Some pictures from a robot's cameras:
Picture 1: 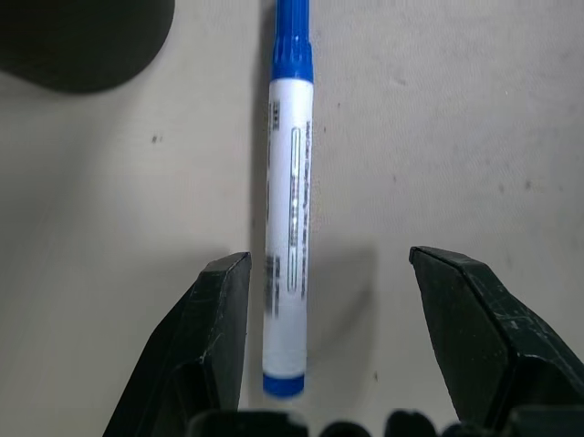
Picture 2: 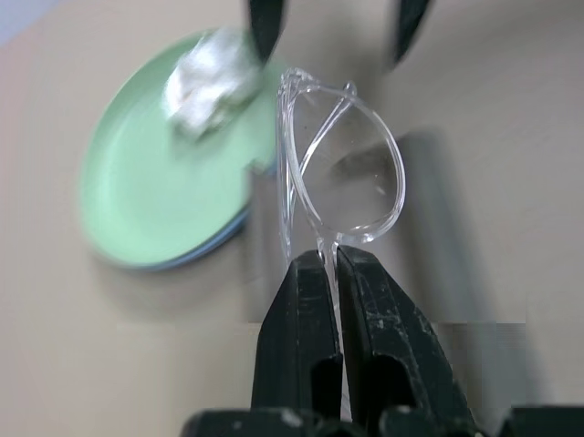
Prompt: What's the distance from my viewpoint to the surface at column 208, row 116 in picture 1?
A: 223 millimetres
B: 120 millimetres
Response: B

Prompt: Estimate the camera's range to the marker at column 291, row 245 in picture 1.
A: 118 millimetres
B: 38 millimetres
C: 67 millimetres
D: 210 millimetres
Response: A

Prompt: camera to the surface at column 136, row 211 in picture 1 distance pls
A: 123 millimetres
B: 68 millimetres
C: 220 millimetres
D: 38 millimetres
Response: A

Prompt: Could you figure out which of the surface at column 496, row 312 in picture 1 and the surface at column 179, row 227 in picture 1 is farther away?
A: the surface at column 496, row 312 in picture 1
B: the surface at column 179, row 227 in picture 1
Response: B

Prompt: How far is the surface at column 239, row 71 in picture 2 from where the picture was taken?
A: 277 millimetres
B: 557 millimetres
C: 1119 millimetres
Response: A

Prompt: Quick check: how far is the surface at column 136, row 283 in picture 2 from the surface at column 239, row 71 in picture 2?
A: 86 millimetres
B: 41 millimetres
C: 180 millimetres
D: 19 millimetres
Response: C

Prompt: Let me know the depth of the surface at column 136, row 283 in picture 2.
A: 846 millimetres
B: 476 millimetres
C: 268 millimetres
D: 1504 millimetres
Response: C

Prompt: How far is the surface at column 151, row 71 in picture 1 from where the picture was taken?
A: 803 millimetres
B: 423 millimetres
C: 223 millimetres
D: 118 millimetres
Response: D

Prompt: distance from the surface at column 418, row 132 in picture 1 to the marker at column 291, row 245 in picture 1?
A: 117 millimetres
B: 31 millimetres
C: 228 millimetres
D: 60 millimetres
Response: D

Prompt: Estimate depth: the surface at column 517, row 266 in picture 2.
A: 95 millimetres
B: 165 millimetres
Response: B

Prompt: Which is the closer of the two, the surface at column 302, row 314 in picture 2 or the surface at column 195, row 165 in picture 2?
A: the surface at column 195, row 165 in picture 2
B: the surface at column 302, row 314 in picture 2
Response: B

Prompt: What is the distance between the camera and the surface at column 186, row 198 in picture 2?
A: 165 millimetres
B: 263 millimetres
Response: B

